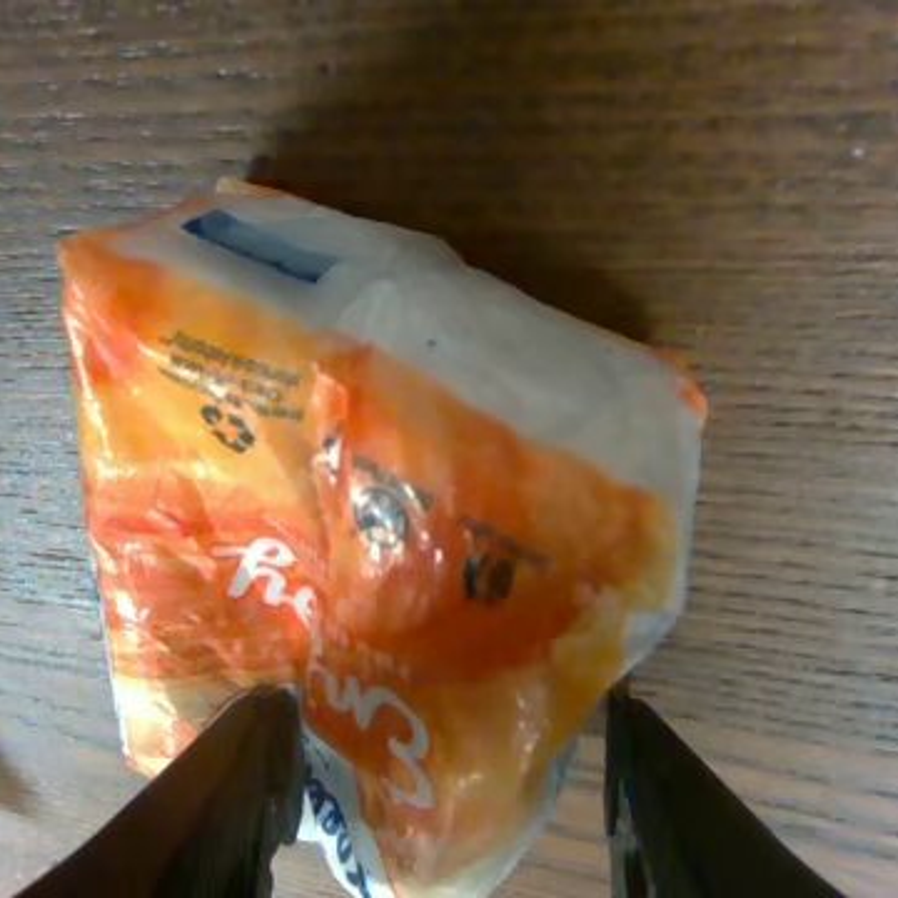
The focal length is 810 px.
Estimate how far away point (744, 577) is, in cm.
8.6
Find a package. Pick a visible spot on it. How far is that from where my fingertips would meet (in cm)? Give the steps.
Where the fingertips would meet: pixel (427, 743), depth ≈ 9.5 cm
Package: pixel (390, 457), depth ≈ 5.8 cm
Forward = object depth - fingertip depth = 5.8 - 9.5 = -3.7 cm
Right of the fingertips ≈ -0.3 cm
Down from the fingertips ≈ -3.4 cm
Distance = sqrt(forward^2 + right^2 + down^2) = sqrt((-3.7)^2 + (-0.3)^2 + (-3.4)^2) = 5.0 cm
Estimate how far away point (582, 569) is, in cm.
6.0
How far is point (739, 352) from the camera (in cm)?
7.4
